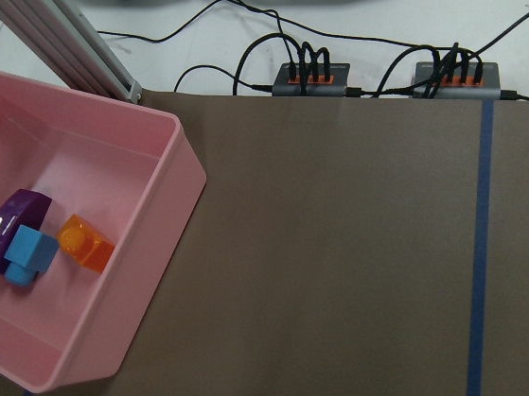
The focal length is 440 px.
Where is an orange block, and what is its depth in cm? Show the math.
Position in the image: (83, 242)
Endpoints: (74, 258), (97, 230)
Size in the image = √((97 − 74)² + (258 − 230)²) = 36 px
Actual size ≈ 3.3 cm
Distance = focal length × actual size / size in the image = 440 × 3.3 / 36 = 40.3 cm
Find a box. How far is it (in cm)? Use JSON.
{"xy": [116, 163], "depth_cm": 49.5}
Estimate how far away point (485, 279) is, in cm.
36.5
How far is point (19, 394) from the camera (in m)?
0.428
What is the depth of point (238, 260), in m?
0.422
